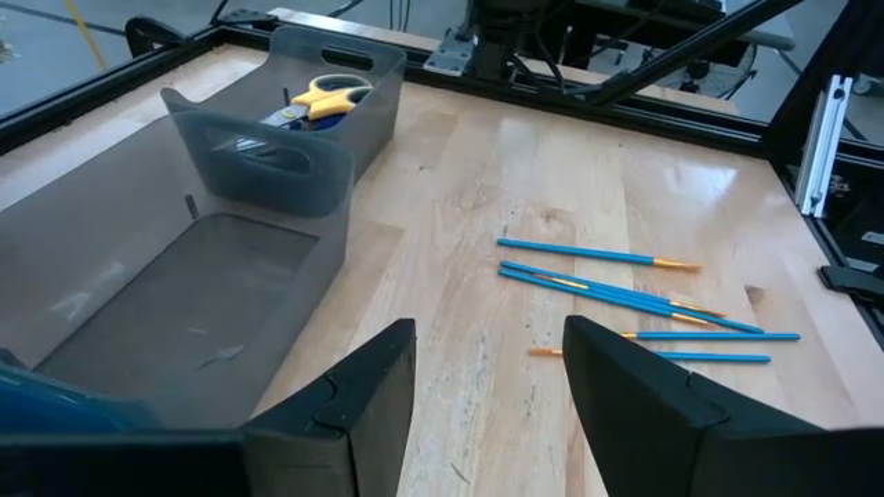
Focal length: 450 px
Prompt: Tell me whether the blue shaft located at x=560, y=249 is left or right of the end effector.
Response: right

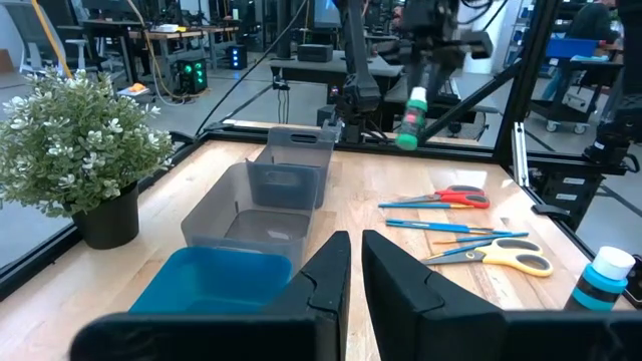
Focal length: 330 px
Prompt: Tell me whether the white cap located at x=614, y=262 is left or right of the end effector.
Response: right

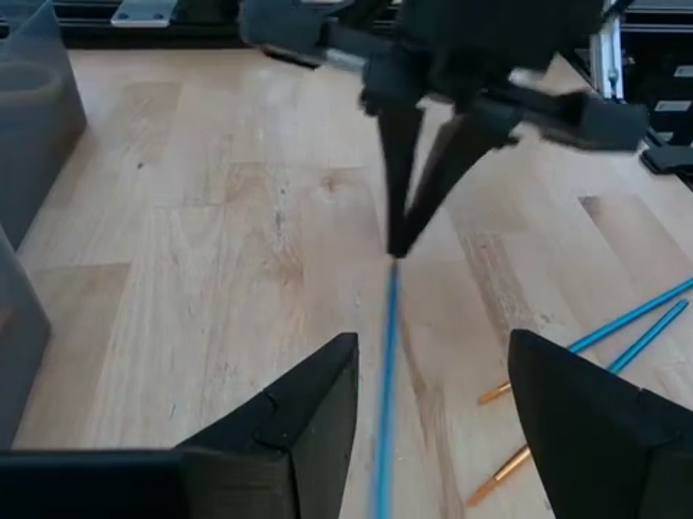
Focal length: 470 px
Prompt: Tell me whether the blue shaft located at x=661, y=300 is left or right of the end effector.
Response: right

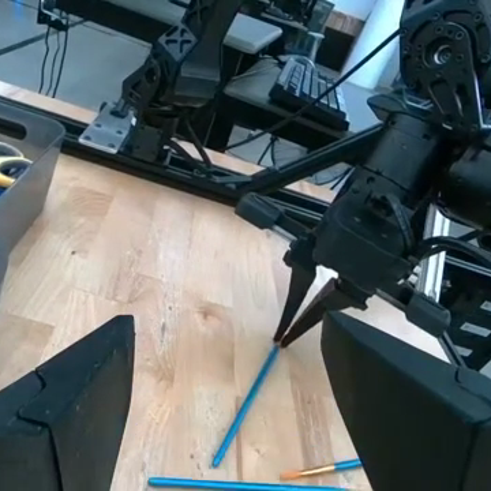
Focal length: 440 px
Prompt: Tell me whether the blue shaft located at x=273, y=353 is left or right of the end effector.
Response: right

